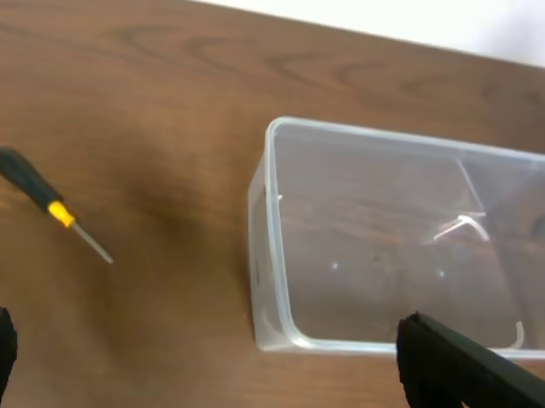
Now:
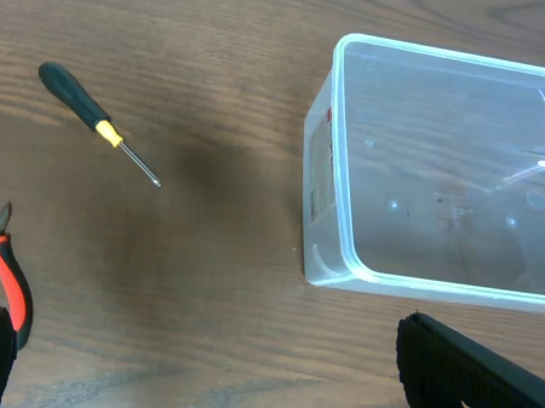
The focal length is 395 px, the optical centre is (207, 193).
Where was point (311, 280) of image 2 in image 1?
[261, 345]
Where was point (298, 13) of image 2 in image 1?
[237, 92]
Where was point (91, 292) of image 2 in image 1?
[42, 377]
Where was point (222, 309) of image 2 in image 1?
[176, 383]
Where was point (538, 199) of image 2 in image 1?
[461, 250]
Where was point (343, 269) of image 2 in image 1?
[285, 336]
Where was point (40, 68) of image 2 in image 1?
out of view
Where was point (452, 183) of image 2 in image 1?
[385, 241]
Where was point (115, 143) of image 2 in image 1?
[67, 223]
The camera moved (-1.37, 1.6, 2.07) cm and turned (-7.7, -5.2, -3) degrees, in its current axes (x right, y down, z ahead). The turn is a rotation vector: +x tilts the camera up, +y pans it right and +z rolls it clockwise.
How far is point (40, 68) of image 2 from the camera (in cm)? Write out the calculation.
In image 1: out of view, so can't triangulate
Estimated depth ≈ 35.1 cm
